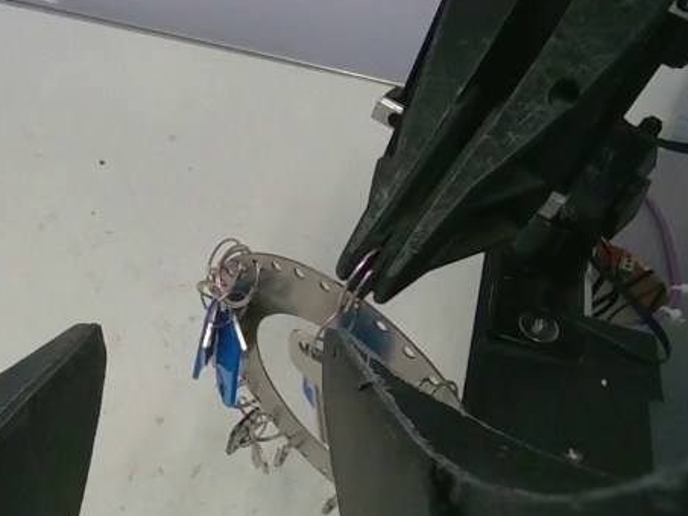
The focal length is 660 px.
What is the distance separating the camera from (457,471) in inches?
2.84

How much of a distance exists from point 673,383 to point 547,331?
0.095 m

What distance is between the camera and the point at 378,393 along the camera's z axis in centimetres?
10.2

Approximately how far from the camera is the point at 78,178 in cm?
58.8

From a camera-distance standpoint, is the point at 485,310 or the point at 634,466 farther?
the point at 485,310

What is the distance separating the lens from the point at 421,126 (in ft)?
0.688

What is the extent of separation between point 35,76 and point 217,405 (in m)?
0.469

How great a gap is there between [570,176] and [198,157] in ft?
1.489

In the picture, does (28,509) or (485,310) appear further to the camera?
(485,310)

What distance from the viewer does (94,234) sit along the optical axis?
0.542m

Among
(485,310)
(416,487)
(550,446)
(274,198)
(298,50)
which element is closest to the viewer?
(416,487)

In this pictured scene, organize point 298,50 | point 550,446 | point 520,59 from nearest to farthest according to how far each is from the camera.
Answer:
point 520,59, point 550,446, point 298,50

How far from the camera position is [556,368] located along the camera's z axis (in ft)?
1.709

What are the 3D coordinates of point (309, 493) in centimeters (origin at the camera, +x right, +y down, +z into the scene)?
(-2.3, 15.0, 41.9)

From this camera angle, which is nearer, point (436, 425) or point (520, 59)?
point (436, 425)

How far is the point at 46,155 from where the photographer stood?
60.4 centimetres

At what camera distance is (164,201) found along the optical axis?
1.920 feet

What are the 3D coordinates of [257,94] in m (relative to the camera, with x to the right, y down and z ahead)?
(-0.097, -0.180, 0.723)

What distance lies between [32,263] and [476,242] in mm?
406

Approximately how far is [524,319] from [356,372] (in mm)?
452

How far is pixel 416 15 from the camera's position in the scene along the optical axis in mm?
783

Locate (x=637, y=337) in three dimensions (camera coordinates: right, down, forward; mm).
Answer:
(223, 62, 552)

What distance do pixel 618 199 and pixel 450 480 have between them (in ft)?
1.468
